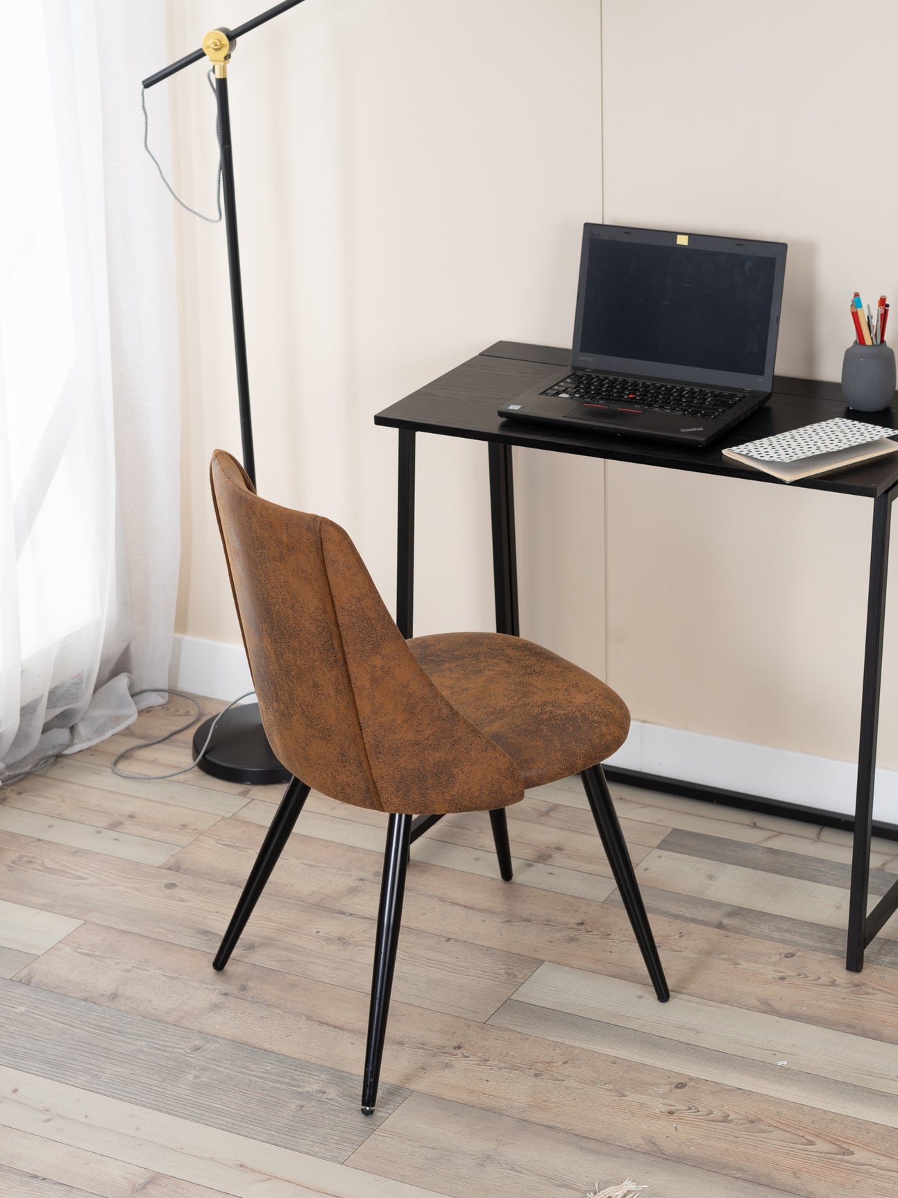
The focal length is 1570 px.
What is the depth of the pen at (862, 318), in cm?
226.0
